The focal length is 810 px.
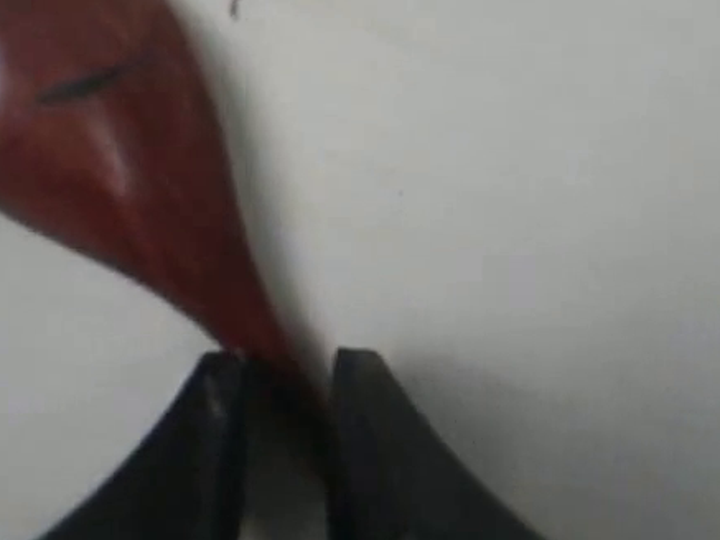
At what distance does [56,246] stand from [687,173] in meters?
0.115

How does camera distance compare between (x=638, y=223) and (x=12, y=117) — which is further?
(x=638, y=223)

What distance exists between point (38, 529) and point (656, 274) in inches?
4.45

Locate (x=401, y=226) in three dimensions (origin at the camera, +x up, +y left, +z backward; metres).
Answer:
(0.007, -0.007, -0.136)

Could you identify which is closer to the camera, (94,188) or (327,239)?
(94,188)

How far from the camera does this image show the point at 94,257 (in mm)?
104

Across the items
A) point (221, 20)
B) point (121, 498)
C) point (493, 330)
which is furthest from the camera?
point (493, 330)

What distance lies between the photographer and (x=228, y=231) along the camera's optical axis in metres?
0.107

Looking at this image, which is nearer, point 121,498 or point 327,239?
point 121,498

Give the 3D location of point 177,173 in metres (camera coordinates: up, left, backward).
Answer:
(0.012, 0.023, -0.100)

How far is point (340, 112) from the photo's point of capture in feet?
0.428

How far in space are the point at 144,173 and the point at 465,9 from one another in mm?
70

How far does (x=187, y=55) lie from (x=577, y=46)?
3.05 inches

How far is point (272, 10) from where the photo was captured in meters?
0.125

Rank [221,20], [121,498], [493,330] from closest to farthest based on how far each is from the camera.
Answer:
[121,498], [221,20], [493,330]

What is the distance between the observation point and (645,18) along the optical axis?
6.07 inches

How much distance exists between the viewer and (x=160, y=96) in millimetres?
99

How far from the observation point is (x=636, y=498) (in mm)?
156

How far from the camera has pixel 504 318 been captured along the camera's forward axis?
14.5 centimetres

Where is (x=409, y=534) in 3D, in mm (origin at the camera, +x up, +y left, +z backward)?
(-23, -4, -76)

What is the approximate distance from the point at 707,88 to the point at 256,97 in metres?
0.090

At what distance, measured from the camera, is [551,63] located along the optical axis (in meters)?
0.146

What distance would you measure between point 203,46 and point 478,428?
78 millimetres
